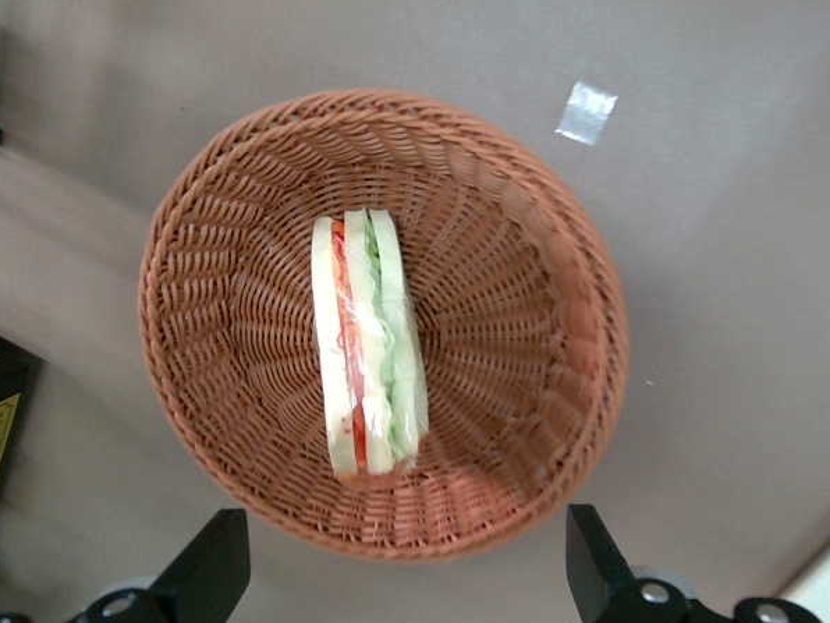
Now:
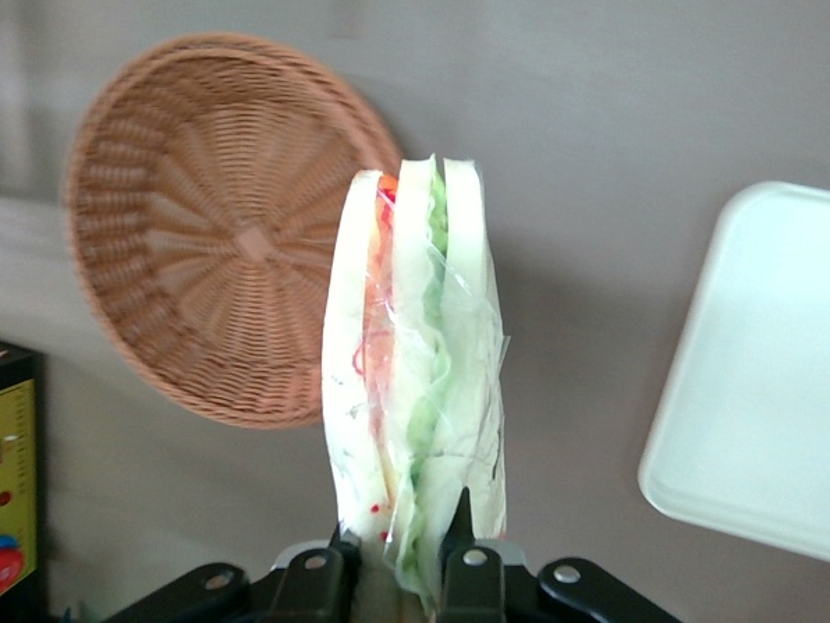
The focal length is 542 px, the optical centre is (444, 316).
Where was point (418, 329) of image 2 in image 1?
moved
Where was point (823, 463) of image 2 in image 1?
out of view
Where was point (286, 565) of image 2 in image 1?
on the gripper
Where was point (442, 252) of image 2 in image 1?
moved
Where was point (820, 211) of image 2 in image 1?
out of view
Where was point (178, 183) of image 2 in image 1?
[298, 232]
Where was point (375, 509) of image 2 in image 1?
moved
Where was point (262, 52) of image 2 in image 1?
[501, 153]
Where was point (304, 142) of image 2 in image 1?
[482, 245]
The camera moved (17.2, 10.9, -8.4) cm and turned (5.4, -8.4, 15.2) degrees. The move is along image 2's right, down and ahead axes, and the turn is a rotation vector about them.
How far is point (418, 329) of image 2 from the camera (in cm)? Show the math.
Same point in image 1: it moved, so can't triangulate
Depth by eye ≈ 13.9 cm
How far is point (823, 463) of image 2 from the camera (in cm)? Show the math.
Same point in image 1: out of view, so can't triangulate
Depth by eye ≈ 40.4 cm
